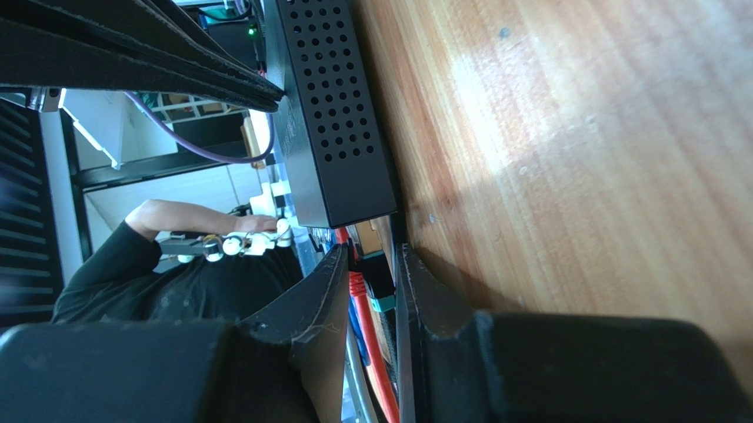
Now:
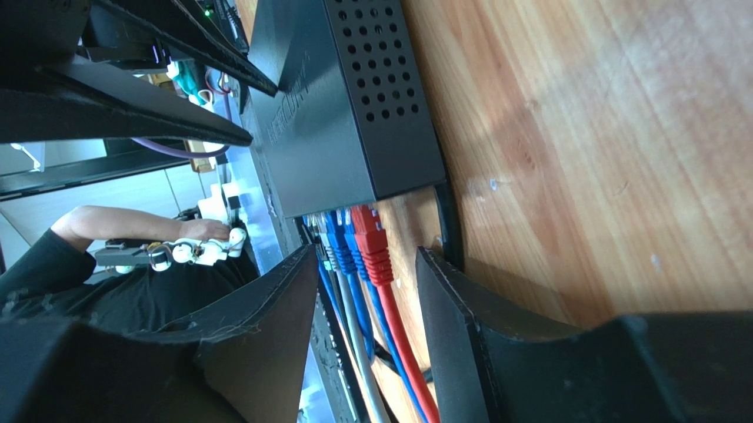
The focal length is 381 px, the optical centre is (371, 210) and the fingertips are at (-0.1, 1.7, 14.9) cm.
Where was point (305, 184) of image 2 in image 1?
[302, 201]
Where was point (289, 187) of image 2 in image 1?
[297, 200]
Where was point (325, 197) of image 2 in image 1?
[311, 216]
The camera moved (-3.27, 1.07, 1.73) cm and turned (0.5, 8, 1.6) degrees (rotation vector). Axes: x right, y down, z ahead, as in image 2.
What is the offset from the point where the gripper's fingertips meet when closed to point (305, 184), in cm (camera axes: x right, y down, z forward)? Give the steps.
In image 1: (302, 201)
Lens distortion: small
Corrected for the turn = (302, 201) rotated by (-0.5, -8, -1.6) degrees = (245, 207)
Disparity in x = 245 - 305 = -60 px
Pixels from centre = 245 - 371 = -126 px
Depth = (focal length * move right - pixels from centre * move ahead) / disparity = (381 * (-3.27) - (-126) * 1.73) / (-60) = (-1245.87 - (-217.98)) / (-60) = -1027.89 / (-60) = 17.1 cm
Right of the camera = (x - centre x) * depth / focal length = (305 - 371) * 17.1 / 381 = -3.0 cm
Down from the camera = (y - centre y) * depth / focal length = (184 - 210) * 17.1 / 381 = -1.2 cm
From the fingertips = (right, down, depth) - fingertips = (-3.0, -1.2, 17.1) - (-0.1, 1.7, 14.9) = (-2.9, -2.9, 2.2) cm
Would closing now pinch that exact spot? no
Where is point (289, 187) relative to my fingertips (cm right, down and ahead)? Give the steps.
In image 1: (297, 200)
Lens distortion: small
Corrected for the turn = (297, 200) rotated by (-0.5, -8, -1.6) degrees = (240, 206)
Disparity in x = 240 - 289 = -49 px
Pixels from centre = 240 - 371 = -131 px
Depth = (focal length * move right - pixels from centre * move ahead) / disparity = (381 * (-3.27) - (-131) * 1.73) / (-49) = (-1245.87 - (-226.63)) / (-49) = -1019.24 / (-49) = 20.8 cm
Right of the camera = (x - centre x) * depth / focal length = (289 - 371) * 20.8 / 381 = -4.5 cm
Down from the camera = (y - centre y) * depth / focal length = (187 - 210) * 20.8 / 381 = -1.3 cm
From the fingertips = (right, down, depth) - fingertips = (-4.5, -1.3, 20.8) - (-0.1, 1.7, 14.9) = (-4.4, -3.0, 5.9) cm
Would closing now pinch that exact spot? no
